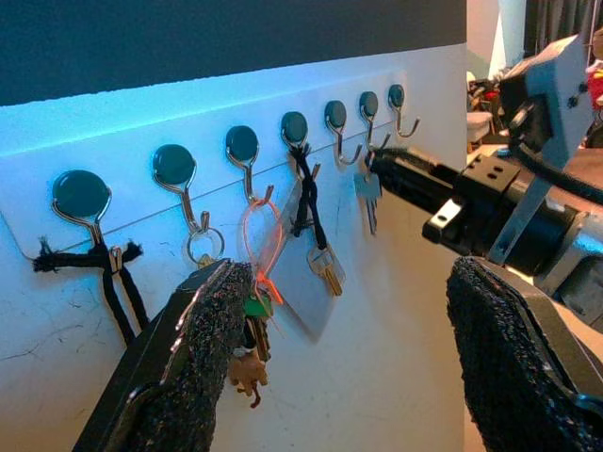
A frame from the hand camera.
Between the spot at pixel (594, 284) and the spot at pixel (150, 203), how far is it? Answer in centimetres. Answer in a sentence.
The direct distance between the spot at pixel (150, 203) and the spot at pixel (594, 284) works out to 23.3 centimeters.
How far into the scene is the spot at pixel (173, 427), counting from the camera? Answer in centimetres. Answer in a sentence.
The camera sees the spot at pixel (173, 427) at a depth of 6.5 centimeters.
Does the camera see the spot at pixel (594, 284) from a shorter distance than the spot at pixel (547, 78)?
No.
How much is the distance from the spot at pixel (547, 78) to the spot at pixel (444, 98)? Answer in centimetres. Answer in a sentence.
The distance separating the spot at pixel (547, 78) and the spot at pixel (444, 98) is roughly 21.1 centimeters.
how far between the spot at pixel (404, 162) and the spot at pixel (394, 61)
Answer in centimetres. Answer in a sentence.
Measured in 3D, the distance from the spot at pixel (404, 162) to the spot at pixel (394, 61) is 9.4 centimeters.
